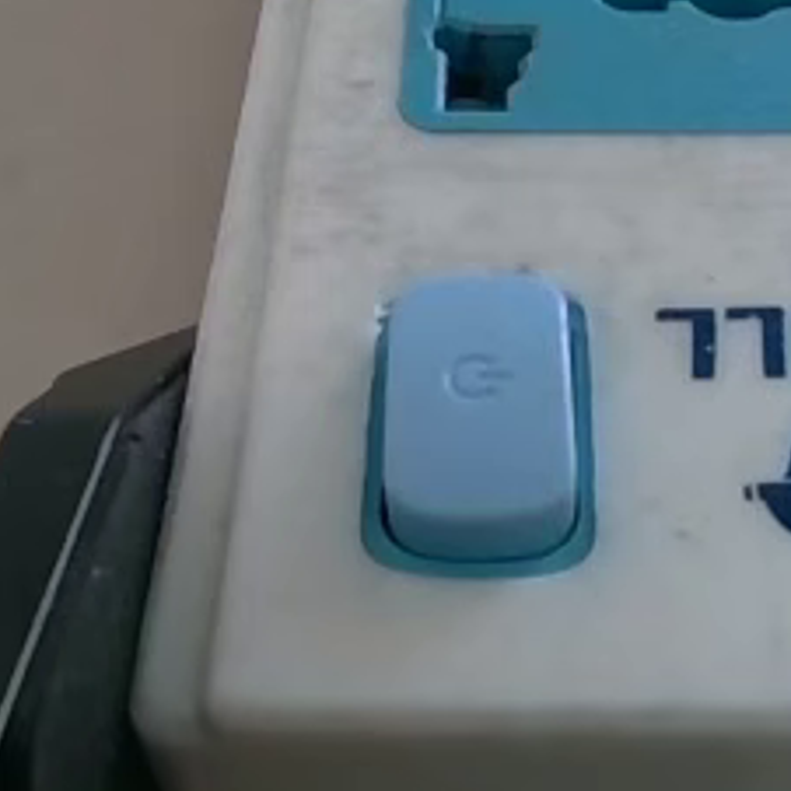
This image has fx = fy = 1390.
If a lidar swept both from the same distance, which of the blue switch or the power strip would it hit with fewer beams?
the blue switch
Which of the power strip or the blue switch would a compact lightbox less easily hold for photographing?
the power strip
Which direction, left or right, would a camera pan that heads toward the power strip?
right
